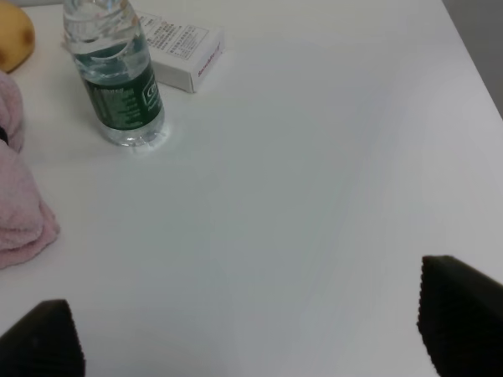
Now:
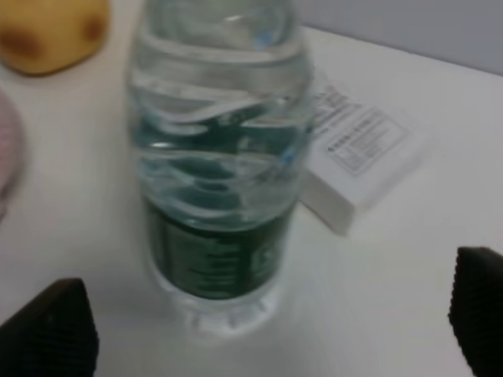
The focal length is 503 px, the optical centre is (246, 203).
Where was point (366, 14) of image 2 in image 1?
out of view
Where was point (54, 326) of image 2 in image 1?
on the gripper
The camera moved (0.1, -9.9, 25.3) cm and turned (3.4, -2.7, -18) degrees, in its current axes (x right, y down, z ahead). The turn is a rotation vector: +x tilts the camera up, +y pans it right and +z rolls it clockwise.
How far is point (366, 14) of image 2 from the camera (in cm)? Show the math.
Same point in image 1: out of view, so can't triangulate
Depth by eye: about 32.3 cm
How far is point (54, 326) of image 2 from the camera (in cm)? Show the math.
Same point in image 1: it moves with the camera, so can't triangulate
Depth by eye: about 10.1 cm
